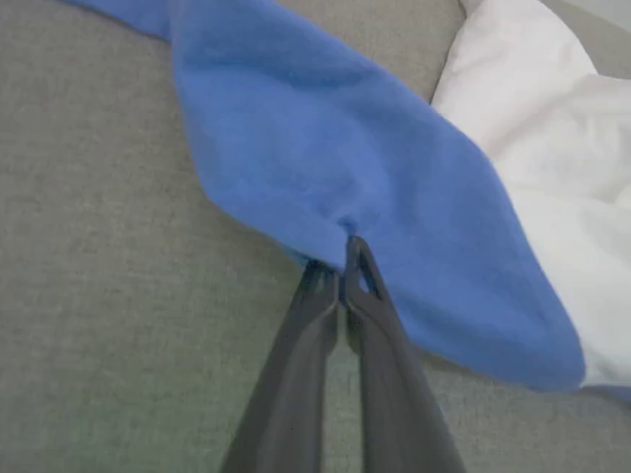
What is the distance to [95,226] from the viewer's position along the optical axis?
4.92 inches

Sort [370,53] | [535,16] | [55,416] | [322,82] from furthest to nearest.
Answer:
1. [535,16]
2. [370,53]
3. [322,82]
4. [55,416]

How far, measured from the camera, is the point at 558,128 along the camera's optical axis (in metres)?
0.20

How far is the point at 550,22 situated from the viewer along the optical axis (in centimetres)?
23.5

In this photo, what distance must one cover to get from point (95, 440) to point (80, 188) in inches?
3.27

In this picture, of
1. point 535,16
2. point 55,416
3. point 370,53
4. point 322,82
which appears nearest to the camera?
point 55,416

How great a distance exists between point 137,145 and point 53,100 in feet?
0.12

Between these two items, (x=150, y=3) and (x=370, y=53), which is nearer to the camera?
(x=150, y=3)

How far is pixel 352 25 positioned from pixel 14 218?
0.18 m

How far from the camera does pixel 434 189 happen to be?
0.14 meters

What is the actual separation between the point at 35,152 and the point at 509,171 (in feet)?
0.69

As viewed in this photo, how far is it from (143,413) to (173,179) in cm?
8.2

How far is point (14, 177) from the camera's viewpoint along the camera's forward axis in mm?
123

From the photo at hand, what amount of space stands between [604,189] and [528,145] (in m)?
0.05

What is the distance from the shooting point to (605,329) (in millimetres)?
150

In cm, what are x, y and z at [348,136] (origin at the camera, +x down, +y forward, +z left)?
(-4.3, 14.8, -1.4)

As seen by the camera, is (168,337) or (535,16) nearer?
(168,337)

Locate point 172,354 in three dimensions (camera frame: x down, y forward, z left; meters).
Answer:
(0.039, 0.120, 0.047)

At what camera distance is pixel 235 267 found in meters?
0.13

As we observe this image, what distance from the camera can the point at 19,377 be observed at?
0.11 meters

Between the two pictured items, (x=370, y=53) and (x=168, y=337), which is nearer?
(x=168, y=337)

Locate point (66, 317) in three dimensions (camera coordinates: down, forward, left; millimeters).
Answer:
(26, 115, 80)

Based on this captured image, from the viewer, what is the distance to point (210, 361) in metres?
0.12
